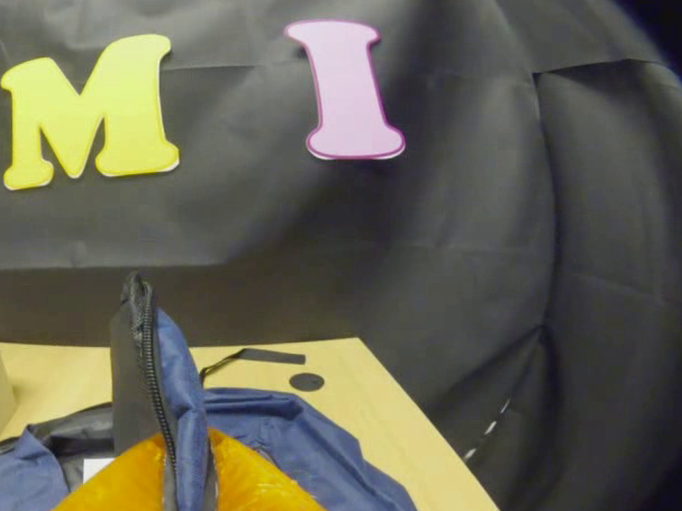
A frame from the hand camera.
Point (314, 266) is how far from the camera, in cm? Roughly is fine.
63
What's the additional depth of point (96, 402) compared with point (373, 486), in cm? Roughly is fine.
10
Which has the lower depth value, point (328, 475) or point (178, 213)?
point (328, 475)
Which of point (411, 215) and point (143, 419) is at the front, depth-wise?
point (143, 419)
